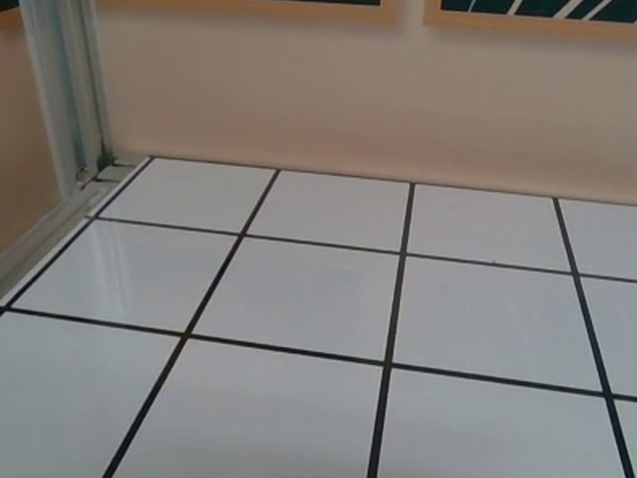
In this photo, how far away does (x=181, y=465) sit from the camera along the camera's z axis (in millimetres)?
244

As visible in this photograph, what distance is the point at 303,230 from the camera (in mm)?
405

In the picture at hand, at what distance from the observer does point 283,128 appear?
50.8 centimetres

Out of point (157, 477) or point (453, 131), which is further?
point (453, 131)

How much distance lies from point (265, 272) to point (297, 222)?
0.202 feet

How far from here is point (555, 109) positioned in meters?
0.461

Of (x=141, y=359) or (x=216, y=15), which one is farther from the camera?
(x=216, y=15)

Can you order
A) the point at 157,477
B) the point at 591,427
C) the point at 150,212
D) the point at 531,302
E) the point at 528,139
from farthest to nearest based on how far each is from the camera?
the point at 528,139 > the point at 150,212 > the point at 531,302 > the point at 591,427 > the point at 157,477

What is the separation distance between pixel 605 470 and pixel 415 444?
0.075 m

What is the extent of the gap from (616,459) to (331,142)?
0.322 meters

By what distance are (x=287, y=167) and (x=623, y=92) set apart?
0.252m

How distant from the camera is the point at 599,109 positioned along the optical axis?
0.456 metres

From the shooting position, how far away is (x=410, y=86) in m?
0.474

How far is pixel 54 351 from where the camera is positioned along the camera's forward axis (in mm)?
301

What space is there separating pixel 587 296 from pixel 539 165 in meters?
0.160

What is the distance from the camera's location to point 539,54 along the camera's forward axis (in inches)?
17.58

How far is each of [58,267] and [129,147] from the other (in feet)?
0.663

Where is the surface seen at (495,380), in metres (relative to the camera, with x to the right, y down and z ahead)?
(0.081, 0.065, 0.290)

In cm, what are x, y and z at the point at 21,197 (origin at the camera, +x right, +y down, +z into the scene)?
(-21.8, -3.0, 46.7)

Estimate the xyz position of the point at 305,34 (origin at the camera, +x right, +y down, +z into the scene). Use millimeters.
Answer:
(-9, -148, 471)

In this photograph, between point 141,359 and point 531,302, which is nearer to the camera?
point 141,359

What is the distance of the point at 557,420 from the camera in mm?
270

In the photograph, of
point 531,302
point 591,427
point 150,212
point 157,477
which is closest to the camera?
point 157,477
